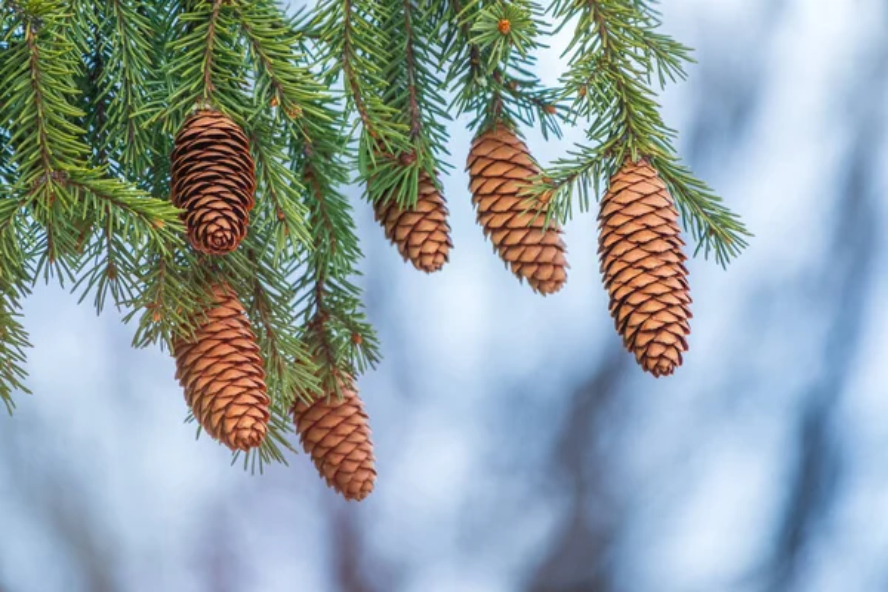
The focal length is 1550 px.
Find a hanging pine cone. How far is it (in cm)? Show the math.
Position in the image: (646, 268)
Edge pixels: (628, 160), (660, 375)
Size in the image = √((660 − 628)² + (375 − 160)²) = 217 px
Physical size ≈ 10.5 cm
Distance = focal length × physical size / size in the image = 1550 × 10.5 / 217 = 75.0 cm
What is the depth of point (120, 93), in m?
0.76
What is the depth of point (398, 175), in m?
0.82
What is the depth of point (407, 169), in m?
0.81
